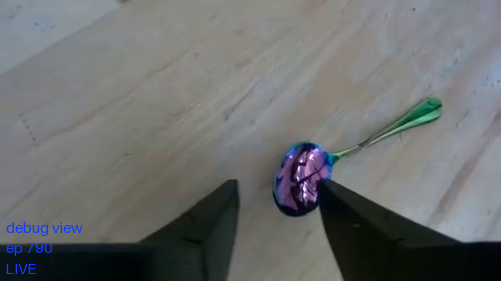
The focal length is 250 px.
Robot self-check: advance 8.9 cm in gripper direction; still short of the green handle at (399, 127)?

nope

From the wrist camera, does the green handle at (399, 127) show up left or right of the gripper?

Right, that's it.

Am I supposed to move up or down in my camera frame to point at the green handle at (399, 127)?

The gripper should go up.

